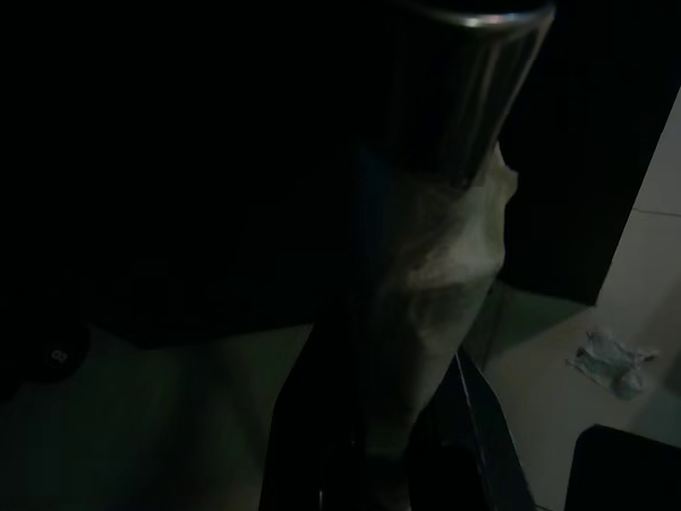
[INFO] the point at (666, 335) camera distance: 682 millimeters
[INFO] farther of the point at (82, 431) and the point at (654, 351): The point at (82, 431)
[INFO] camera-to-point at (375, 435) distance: 67 millimeters
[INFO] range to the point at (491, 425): 66 millimeters
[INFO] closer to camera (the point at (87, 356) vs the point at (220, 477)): The point at (220, 477)
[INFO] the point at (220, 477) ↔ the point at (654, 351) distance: 763 millimeters
